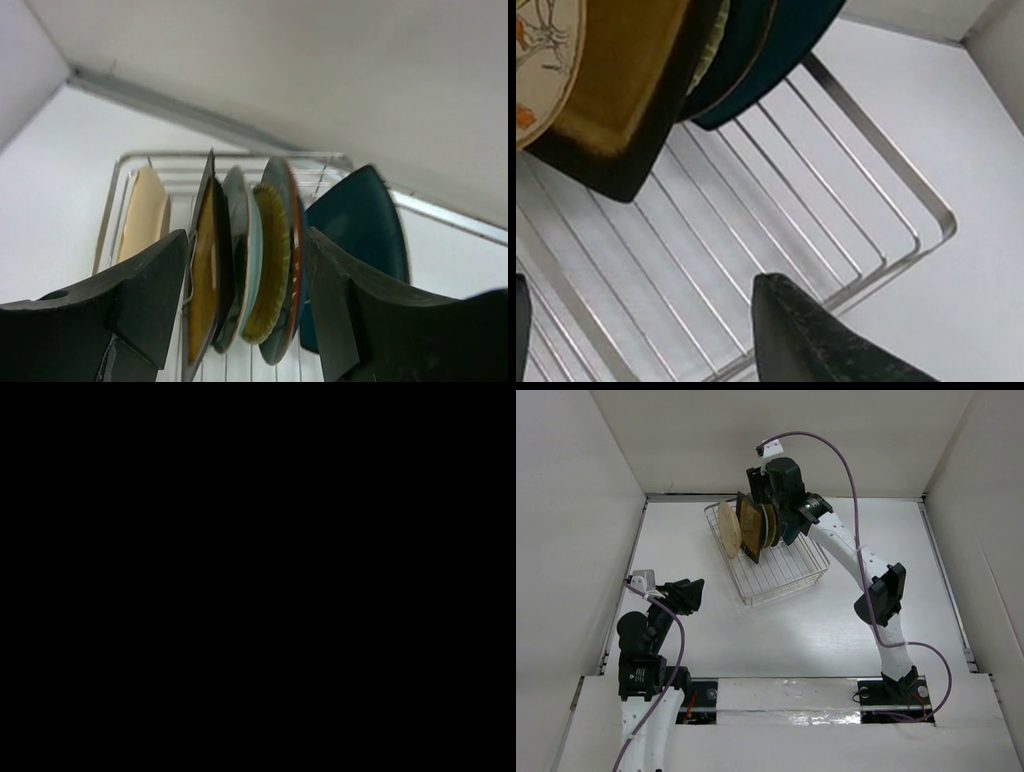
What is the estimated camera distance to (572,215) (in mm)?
497

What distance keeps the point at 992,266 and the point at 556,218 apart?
1.461 ft

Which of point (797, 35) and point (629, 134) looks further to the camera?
point (797, 35)

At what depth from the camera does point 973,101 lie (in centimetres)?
96.5

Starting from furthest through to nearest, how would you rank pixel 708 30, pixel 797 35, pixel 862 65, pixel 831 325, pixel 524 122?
pixel 862 65
pixel 797 35
pixel 708 30
pixel 524 122
pixel 831 325

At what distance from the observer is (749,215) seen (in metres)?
0.601

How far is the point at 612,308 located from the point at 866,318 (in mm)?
221

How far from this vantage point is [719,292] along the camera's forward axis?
1.733ft

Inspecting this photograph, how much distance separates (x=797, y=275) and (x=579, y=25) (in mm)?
290

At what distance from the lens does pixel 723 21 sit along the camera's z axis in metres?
0.473

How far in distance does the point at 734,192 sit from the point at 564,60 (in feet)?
0.841

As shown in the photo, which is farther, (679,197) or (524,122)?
(679,197)

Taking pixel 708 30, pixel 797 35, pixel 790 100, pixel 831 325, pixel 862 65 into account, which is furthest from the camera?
pixel 862 65

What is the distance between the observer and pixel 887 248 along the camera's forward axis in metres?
0.673

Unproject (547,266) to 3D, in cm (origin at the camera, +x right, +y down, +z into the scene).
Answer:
(-10.4, 3.5, 34.0)

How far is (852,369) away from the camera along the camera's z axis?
94 millimetres

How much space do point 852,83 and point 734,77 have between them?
1.187 feet

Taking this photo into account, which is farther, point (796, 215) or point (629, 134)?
point (796, 215)

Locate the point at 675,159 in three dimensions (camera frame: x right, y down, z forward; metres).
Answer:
(-0.076, -0.025, 0.590)

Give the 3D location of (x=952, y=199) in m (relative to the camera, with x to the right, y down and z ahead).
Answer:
(0.182, 0.009, 0.788)

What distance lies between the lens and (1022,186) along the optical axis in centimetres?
89.5

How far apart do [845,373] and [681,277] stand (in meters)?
0.432

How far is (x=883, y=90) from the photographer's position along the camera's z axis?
33.61 inches
